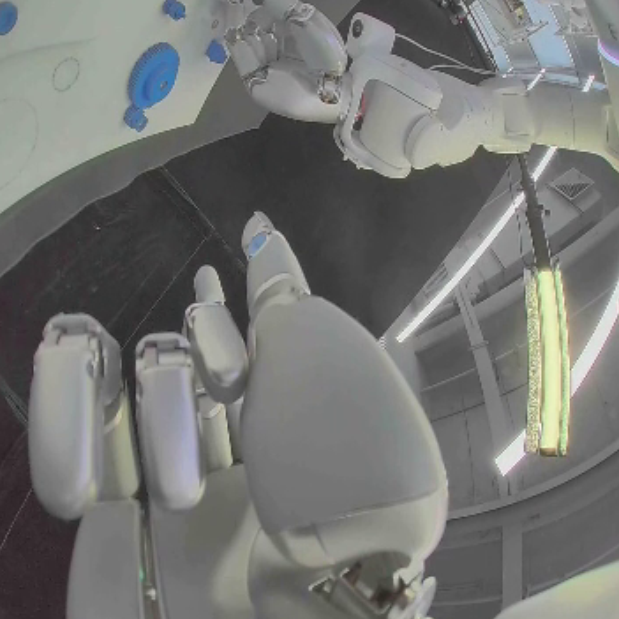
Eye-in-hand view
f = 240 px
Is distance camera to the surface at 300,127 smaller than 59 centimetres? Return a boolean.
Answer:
False
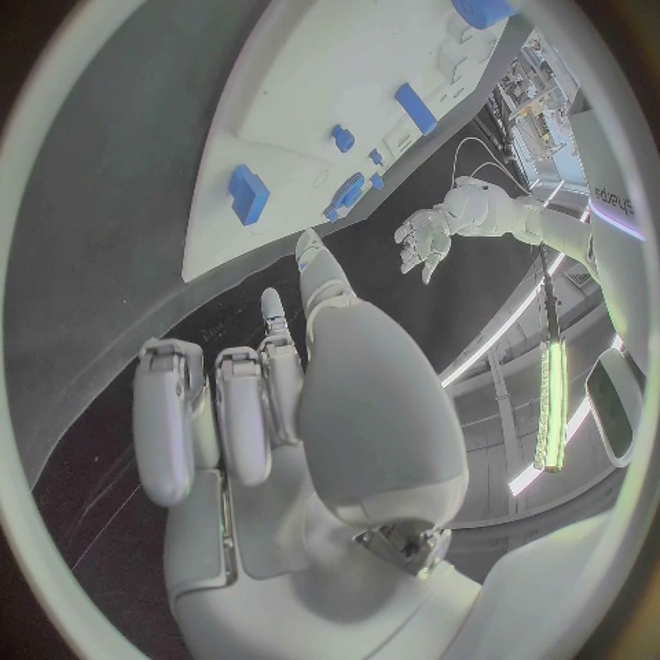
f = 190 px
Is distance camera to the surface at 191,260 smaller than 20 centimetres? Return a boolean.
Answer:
True
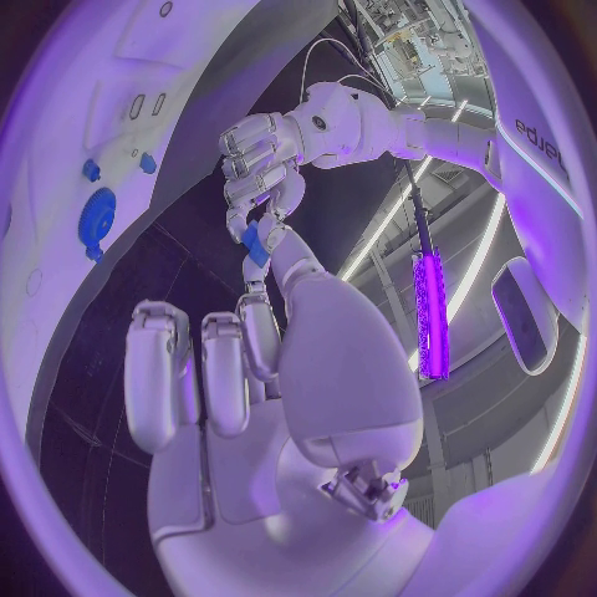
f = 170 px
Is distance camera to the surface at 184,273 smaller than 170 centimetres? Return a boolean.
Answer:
True
